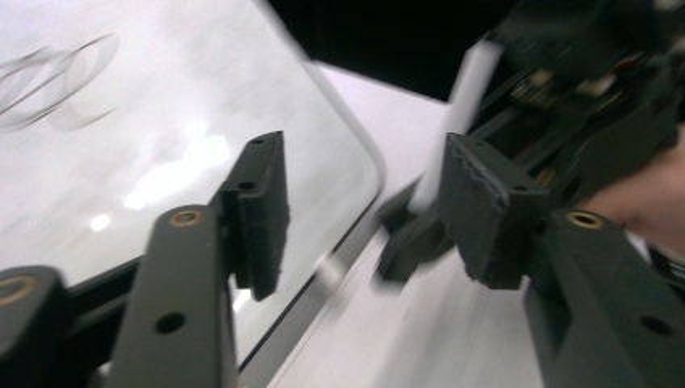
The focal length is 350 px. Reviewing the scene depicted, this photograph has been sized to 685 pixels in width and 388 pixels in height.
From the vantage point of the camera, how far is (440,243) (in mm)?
159

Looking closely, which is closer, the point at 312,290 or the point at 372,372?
the point at 372,372

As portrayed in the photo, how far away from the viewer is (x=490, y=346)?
0.757ft

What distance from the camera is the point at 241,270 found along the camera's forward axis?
8.8 cm

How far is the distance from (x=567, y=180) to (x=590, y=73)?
0.156 feet

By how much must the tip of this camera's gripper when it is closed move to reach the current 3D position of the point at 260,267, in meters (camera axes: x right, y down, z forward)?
(-0.025, 0.023, -0.019)

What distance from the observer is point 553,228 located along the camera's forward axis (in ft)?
0.240

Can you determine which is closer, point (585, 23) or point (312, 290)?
point (585, 23)

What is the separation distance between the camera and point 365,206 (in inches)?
10.65

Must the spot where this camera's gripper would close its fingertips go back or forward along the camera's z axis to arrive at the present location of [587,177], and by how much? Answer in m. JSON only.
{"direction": "forward", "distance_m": 0.033}

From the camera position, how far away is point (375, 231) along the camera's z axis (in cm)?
29.6

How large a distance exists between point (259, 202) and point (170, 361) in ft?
0.130

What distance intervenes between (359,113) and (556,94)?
0.285 m

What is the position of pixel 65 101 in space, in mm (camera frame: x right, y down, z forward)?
(-136, -46, 170)

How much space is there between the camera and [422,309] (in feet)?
0.810

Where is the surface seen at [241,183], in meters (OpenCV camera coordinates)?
(-0.024, -0.003, 0.084)

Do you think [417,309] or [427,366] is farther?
[417,309]

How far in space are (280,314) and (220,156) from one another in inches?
3.95

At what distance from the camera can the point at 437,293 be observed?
257mm

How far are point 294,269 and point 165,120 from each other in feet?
0.375

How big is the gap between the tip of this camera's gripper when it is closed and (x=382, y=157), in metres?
0.266

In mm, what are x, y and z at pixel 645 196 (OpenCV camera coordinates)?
(131, 1, 151)

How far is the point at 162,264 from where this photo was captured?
0.065m

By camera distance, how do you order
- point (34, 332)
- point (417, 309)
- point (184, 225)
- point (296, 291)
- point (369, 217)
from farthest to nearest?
point (369, 217) > point (417, 309) > point (296, 291) > point (184, 225) > point (34, 332)

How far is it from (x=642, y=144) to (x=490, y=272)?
4.34 inches

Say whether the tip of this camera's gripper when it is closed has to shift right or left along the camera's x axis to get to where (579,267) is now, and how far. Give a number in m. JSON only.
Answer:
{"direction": "right", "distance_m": 0.036}

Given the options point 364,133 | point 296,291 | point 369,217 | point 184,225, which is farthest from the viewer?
point 364,133
